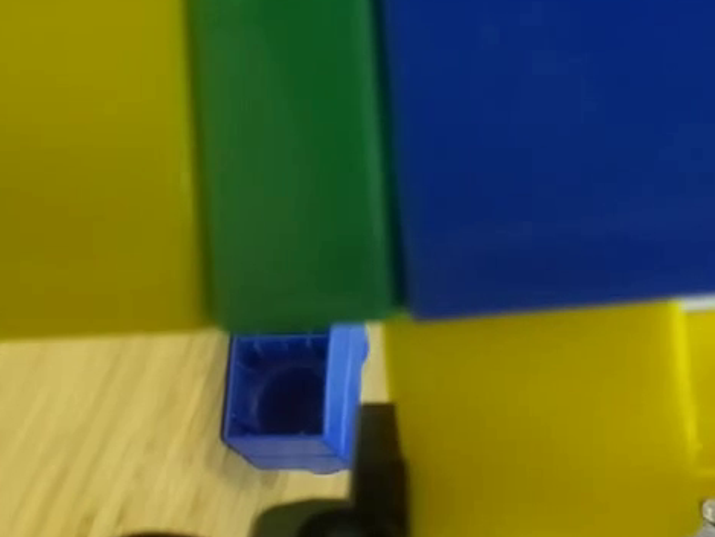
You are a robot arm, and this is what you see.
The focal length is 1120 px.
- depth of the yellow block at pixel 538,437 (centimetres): 14.0
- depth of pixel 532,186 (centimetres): 11.0
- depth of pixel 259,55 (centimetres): 11.5
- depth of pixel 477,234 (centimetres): 11.2
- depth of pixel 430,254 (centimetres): 11.3
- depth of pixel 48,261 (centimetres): 12.4
